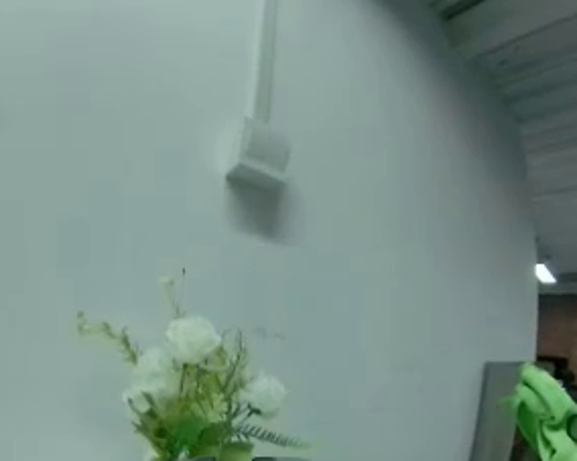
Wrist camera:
Point (271, 108) lies at roughly 551 millimetres from the camera.
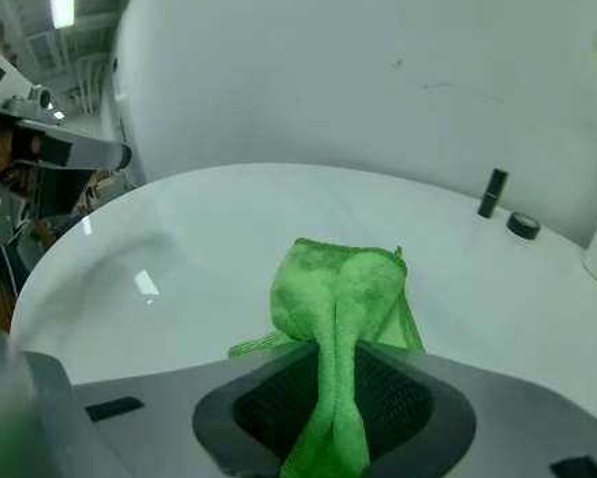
Point (254, 216) lies at roughly 279 millimetres from the camera.
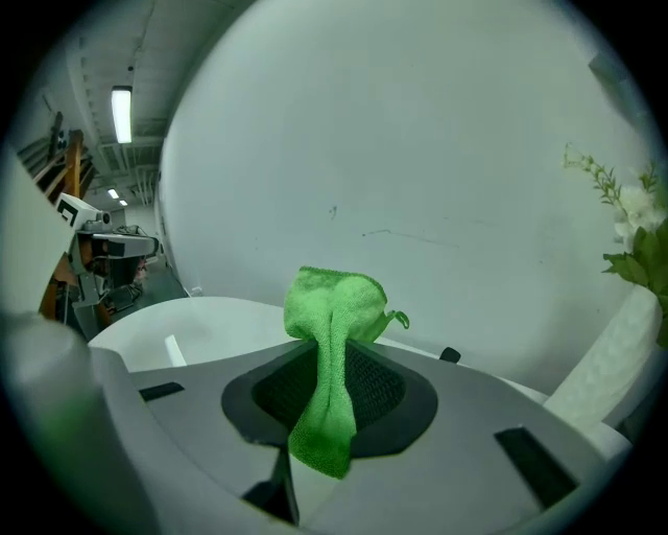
Point (368, 185) lies at roughly 211 millimetres from the camera.
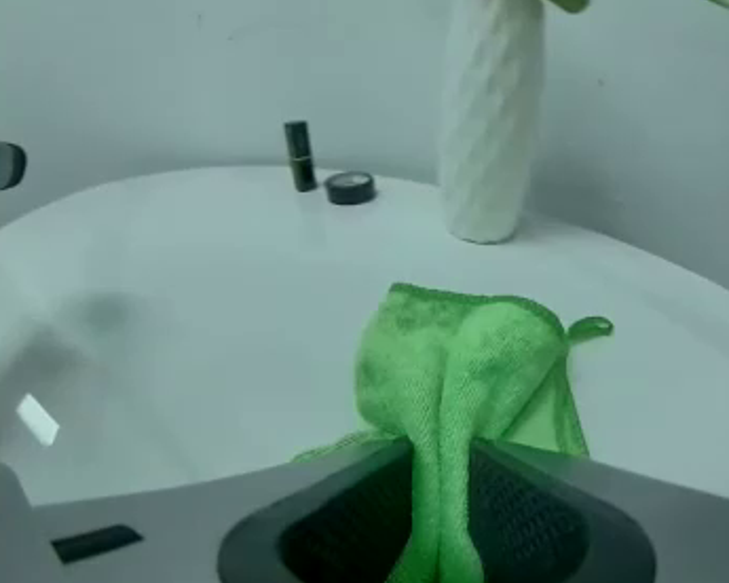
Point (364, 256) lies at roughly 240 millimetres from the camera.
